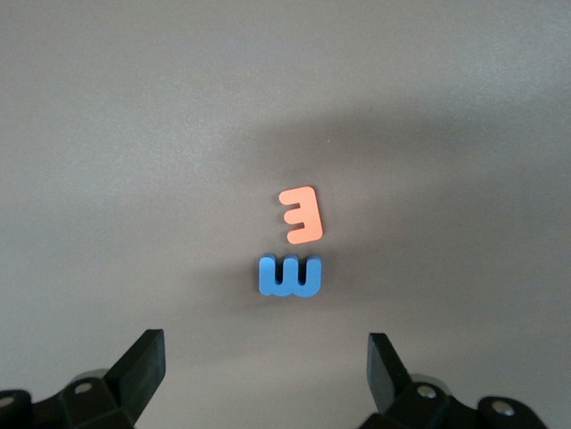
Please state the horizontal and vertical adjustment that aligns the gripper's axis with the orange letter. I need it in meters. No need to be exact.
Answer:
0.02 to the right; 0.06 up
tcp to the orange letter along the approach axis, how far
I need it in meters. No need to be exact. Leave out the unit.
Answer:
0.04
